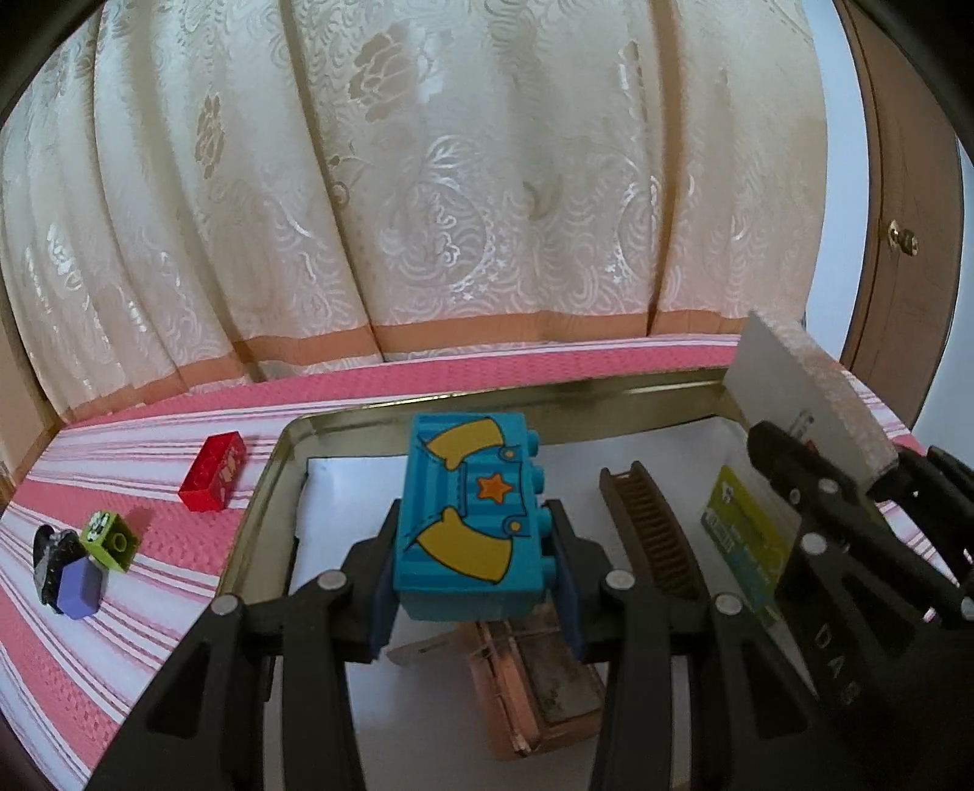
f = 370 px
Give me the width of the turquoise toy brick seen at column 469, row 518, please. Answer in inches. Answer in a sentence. The true width of the turquoise toy brick seen at column 469, row 518 is 1.7 in.
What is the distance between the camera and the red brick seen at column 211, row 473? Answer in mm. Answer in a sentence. Looking through the camera, the red brick seen at column 211, row 473 is about 206 mm away.
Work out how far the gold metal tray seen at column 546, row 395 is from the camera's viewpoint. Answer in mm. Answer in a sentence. Seen from the camera, the gold metal tray seen at column 546, row 395 lies at a depth of 206 mm.
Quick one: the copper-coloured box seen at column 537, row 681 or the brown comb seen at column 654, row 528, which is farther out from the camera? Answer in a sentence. Of the two, the brown comb seen at column 654, row 528 and the copper-coloured box seen at column 537, row 681, the farther is the brown comb.
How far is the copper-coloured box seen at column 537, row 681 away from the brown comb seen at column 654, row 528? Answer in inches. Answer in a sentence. The real-world distance between the copper-coloured box seen at column 537, row 681 and the brown comb seen at column 654, row 528 is approximately 3.6 in.
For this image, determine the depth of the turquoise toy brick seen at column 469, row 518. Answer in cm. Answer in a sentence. From where the picture was taken, the turquoise toy brick seen at column 469, row 518 is about 9.8 cm away.
